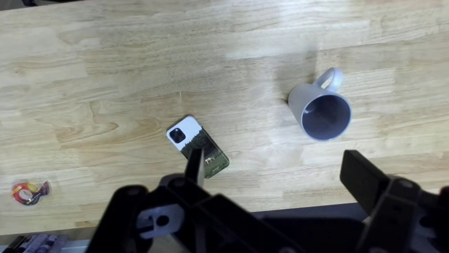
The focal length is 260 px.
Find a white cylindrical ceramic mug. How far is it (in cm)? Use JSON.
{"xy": [321, 110], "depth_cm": 52.7}
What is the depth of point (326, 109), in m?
0.511
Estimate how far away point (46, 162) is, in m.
0.600
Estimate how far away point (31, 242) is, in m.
1.460
